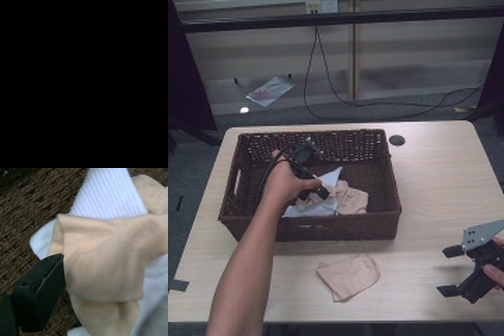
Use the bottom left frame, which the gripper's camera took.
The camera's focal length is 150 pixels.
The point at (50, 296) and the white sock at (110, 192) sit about 0.089 m from each other.
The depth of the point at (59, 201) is 0.158 m.
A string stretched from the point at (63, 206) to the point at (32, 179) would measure 0.040 m.
